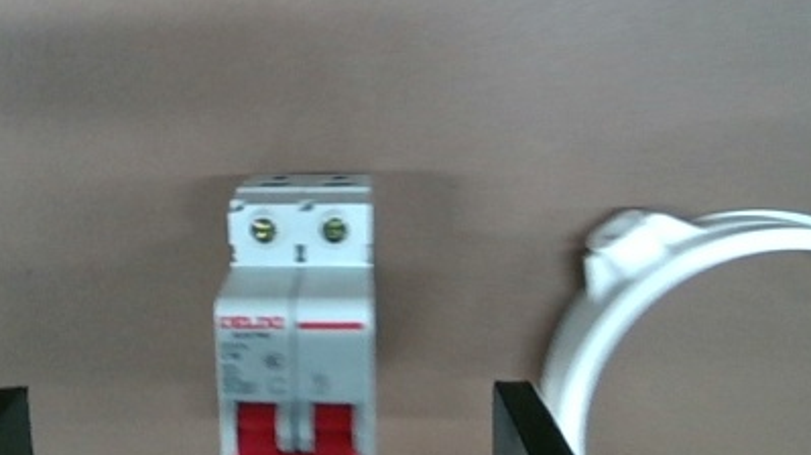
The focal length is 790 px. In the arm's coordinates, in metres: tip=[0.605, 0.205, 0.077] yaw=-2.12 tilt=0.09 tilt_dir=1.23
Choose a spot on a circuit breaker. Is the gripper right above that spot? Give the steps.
Circuit breaker: pixel (295, 362)
Where the gripper would land: (271, 365)
Gap right in the picture: about 0.005 m
Gap up in the picture: about 0.001 m
Picture right, in the arm's axes = (cos(yaw), sin(yaw)) = (cos(-2.12), sin(-2.12)) = (-0.522, -0.853)
Picture up, in the arm's axes = (-sin(yaw), cos(yaw)) = (0.853, -0.522)
Move = gap right * picture right + gap up * picture up = 0.005 * (-0.522, -0.853) + 0.001 * (0.853, -0.522) = (-0.002, -0.005) m
Target = tip + move = (0.605, 0.205) + (-0.002, -0.005) = (0.603, 0.200) m
Distance to move = sqrt((-0.002)^2 + (-0.005)^2) = 0.005 m
Lined up (within 0.02 m)? 0.005 < 0.02, so yes
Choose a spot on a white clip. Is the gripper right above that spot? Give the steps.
White clip: pixel (714, 291)
Where the gripper would land: (271, 365)
Gap right in the picture: about 0.124 m
Gap up in the picture: about -0.004 m
Picture right, in the arm's axes = (cos(yaw), sin(yaw)) = (cos(-2.12), sin(-2.12)) = (-0.522, -0.853)
Picture up, in the arm's axes = (-sin(yaw), cos(yaw)) = (0.853, -0.522)
Move = gap right * picture right + gap up * picture up = 0.124 * (-0.522, -0.853) + (-0.004) * (0.853, -0.522) = (-0.068, -0.104) m
Target = tip + move = (0.605, 0.205) + (-0.068, -0.104) = (0.537, 0.101) m
Distance to move = sqrt((-0.068)^2 + (-0.104)^2) = 0.124 m
Lined up (within 0.02 m)? 0.124 >= 0.02, so no
